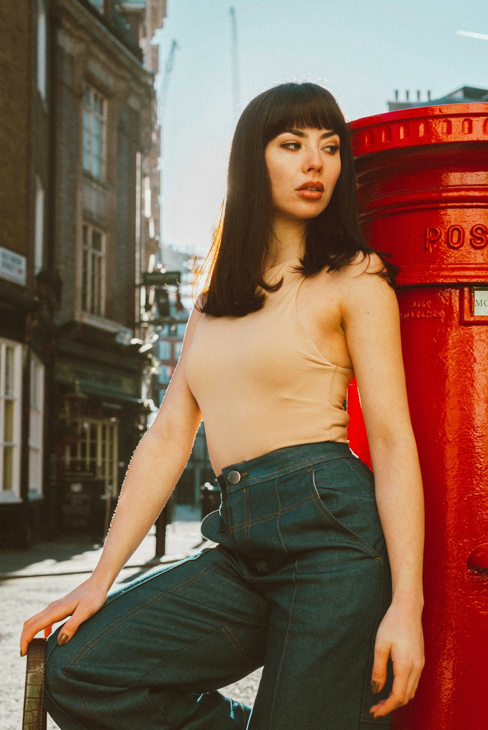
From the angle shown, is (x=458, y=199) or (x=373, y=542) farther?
(x=458, y=199)

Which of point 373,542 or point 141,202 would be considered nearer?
point 373,542

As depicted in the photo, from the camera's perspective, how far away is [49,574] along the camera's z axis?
359 inches

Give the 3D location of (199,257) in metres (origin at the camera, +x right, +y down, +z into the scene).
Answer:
(-0.14, -0.35, 2.57)

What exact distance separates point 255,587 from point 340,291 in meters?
0.67

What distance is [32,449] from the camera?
15.6 m

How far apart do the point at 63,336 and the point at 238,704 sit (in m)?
15.6

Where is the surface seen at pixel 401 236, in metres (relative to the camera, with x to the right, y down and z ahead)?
(0.40, -0.32, 2.02)

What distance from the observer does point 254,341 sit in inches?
70.8

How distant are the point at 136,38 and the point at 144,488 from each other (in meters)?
24.8

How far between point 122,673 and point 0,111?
13279mm

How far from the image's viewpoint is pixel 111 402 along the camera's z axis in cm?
1961

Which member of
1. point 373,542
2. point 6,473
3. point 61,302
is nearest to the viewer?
point 373,542

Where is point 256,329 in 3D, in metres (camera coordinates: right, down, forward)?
(0.03, -0.08, 1.83)

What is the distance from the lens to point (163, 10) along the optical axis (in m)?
41.3

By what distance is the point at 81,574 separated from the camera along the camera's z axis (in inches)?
362

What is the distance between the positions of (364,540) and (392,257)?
0.76 metres

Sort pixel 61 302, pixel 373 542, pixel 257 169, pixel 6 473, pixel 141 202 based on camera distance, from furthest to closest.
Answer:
pixel 141 202, pixel 61 302, pixel 6 473, pixel 257 169, pixel 373 542

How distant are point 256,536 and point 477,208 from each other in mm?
961

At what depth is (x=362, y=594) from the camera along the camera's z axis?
1582 mm

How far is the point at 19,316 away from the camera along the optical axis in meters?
13.6

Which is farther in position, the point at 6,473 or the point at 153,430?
the point at 6,473

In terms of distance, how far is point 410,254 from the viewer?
200cm
